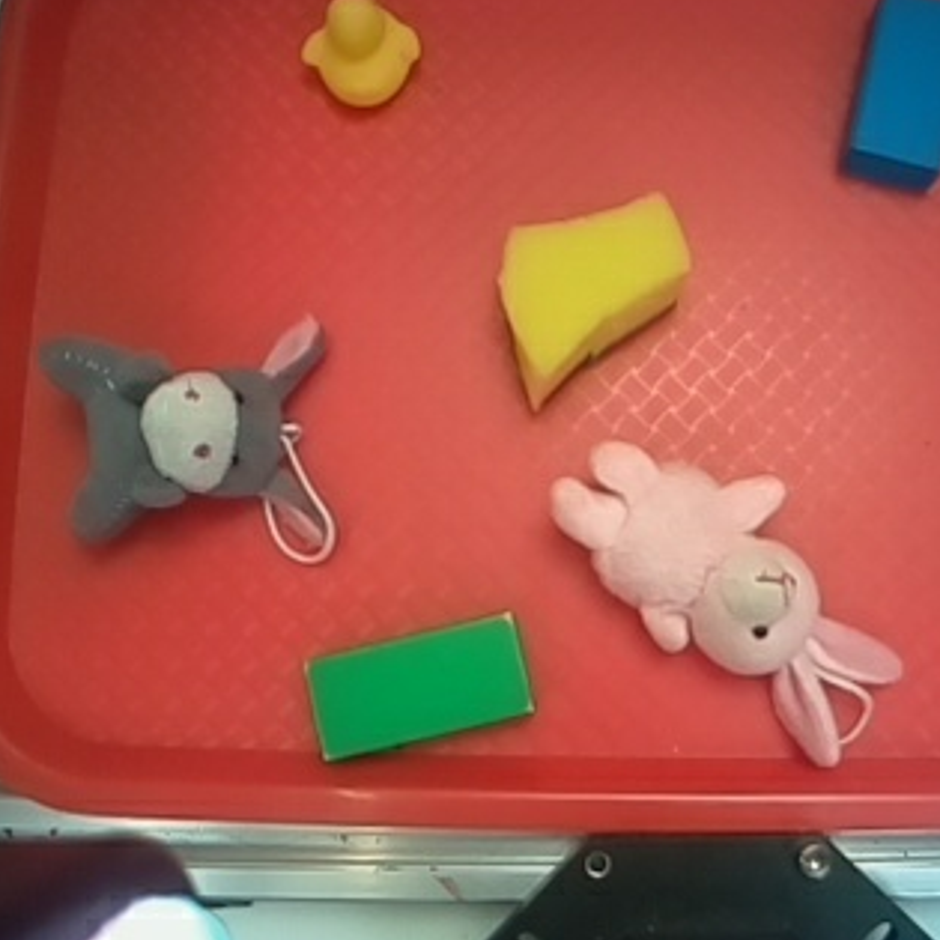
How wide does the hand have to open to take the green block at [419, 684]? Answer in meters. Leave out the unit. 0.030
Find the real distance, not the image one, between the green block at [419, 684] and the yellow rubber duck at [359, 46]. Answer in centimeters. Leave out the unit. 19.4
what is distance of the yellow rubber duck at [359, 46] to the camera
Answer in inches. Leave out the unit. 11.7
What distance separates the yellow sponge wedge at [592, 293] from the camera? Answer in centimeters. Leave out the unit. 27.4
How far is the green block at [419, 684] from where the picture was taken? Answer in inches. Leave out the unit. 10.8
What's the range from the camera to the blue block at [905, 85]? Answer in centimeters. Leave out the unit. 30.2
